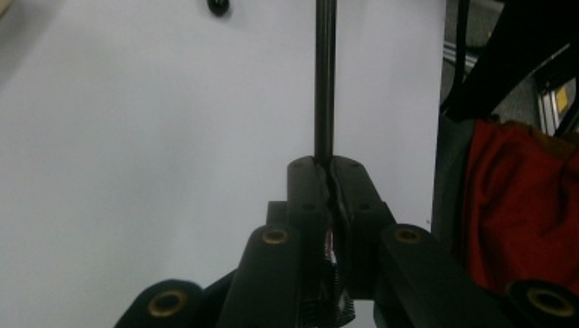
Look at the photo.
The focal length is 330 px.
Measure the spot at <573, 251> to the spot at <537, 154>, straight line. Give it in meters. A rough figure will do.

0.10 m.

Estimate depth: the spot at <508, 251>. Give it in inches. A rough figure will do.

10 in.

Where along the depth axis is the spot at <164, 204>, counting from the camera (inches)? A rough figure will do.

7 in.

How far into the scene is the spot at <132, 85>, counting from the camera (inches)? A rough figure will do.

8 in.

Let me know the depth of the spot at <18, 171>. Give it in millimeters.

179 mm.

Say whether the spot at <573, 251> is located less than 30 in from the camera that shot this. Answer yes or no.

Yes.

